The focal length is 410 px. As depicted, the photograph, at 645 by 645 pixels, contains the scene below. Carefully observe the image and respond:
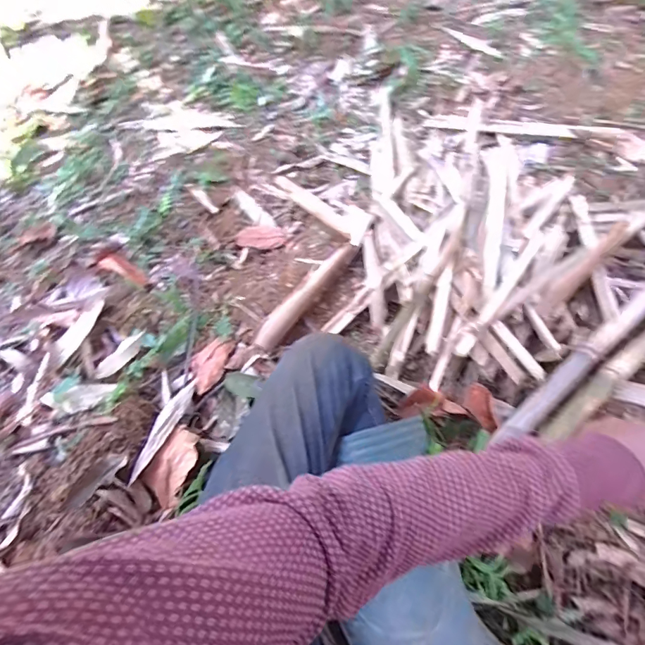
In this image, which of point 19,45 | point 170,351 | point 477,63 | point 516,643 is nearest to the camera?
point 516,643

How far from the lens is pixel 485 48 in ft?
3.48

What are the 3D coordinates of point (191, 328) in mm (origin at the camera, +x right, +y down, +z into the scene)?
(-227, 10, 713)

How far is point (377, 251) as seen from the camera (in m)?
0.74

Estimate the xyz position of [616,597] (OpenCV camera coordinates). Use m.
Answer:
(0.359, 0.336, 0.502)

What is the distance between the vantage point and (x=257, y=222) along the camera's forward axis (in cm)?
86.9

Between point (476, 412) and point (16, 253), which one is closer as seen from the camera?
point (476, 412)

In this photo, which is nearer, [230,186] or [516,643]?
[516,643]

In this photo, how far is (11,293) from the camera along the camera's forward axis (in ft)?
2.51

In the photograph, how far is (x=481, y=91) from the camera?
3.286 ft

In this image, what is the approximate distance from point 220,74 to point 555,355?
1075 mm

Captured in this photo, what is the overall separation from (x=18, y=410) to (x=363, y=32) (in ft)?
4.01

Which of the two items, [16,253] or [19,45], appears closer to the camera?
[16,253]

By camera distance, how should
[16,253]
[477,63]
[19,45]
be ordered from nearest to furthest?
[16,253]
[477,63]
[19,45]

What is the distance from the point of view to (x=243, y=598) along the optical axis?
19.2 cm

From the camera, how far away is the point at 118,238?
2.703 ft

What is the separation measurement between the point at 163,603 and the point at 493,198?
26.36 inches

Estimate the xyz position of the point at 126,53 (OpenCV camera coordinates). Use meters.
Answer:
(-0.554, -0.761, 1.162)

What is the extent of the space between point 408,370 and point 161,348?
16.33 inches

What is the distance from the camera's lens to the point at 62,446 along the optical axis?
59.5 cm

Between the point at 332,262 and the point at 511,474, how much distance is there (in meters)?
0.50

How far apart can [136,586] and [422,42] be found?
4.292 feet

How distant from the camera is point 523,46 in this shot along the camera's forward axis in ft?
3.43
